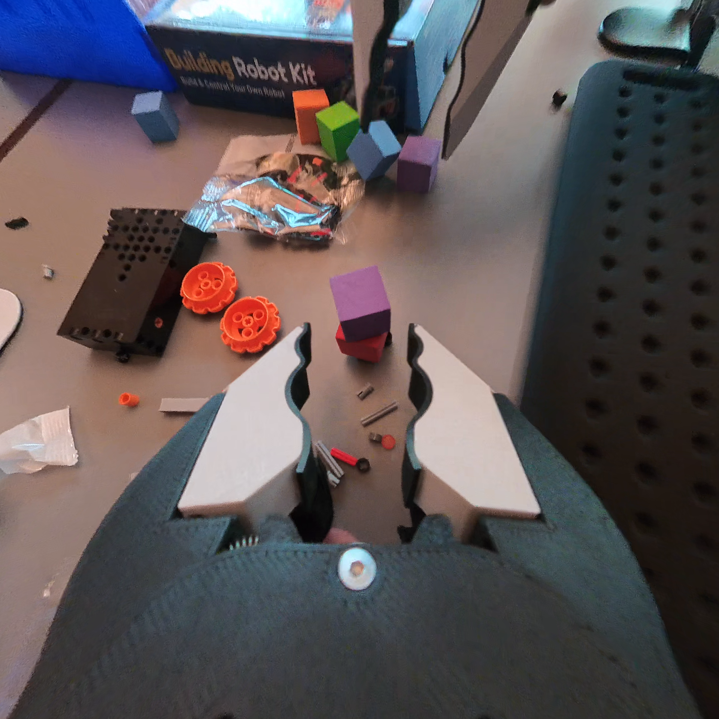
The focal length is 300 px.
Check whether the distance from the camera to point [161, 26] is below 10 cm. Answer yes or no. no
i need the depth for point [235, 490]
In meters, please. about 0.065 m
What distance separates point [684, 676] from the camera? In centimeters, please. about 11.3 cm
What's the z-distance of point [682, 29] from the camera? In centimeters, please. about 25.6 cm
